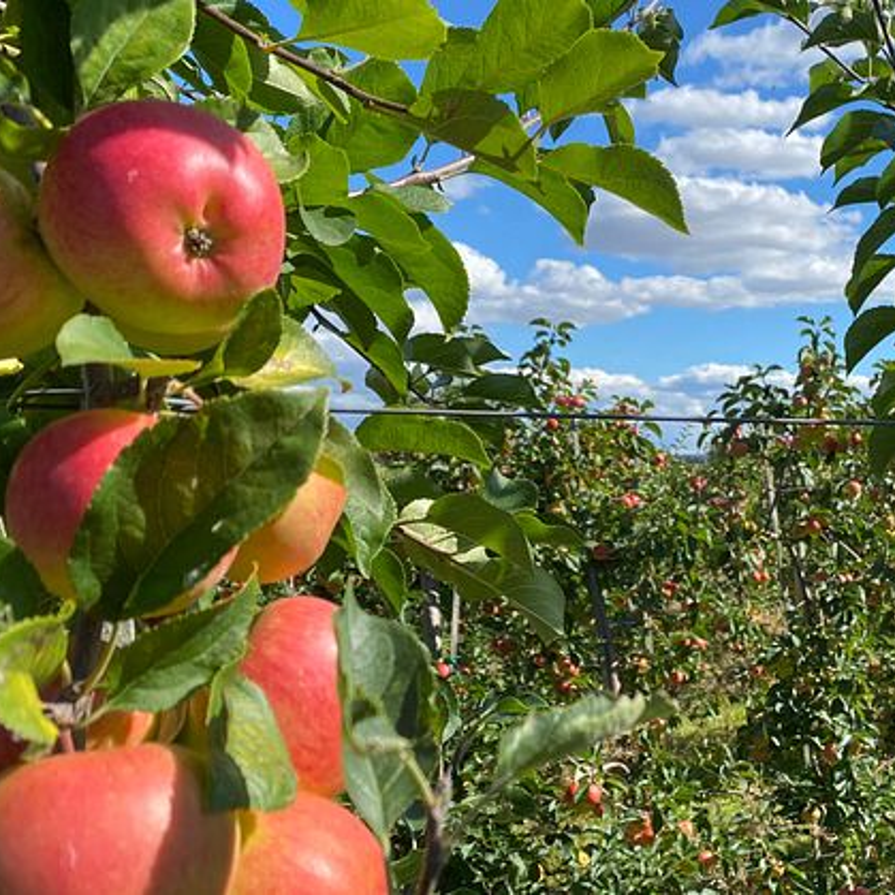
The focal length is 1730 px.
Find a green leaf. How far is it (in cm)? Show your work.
Pixel: (193, 496)
Edge pixels: (80, 592), (321, 391)
Size in pixels = sqrt((321 - 80)^2 + (592 - 391)^2) = 314 px
Real size ≈ 9.1 cm
Depth = focal length * real size / size in pixels = 1730 * 9.1 / 314 = 50.1 cm
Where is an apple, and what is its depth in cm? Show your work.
Pixel: (163, 221)
Edge pixels: (82, 118), (238, 315)
Size in pixels = sqrt((238 - 82)^2 + (315 - 118)^2) = 251 px
Real size ≈ 7.5 cm
Depth = focal length * real size / size in pixels = 1730 * 7.5 / 251 = 51.7 cm
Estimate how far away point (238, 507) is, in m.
0.499
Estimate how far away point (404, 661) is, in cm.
49.4
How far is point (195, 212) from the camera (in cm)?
51.9
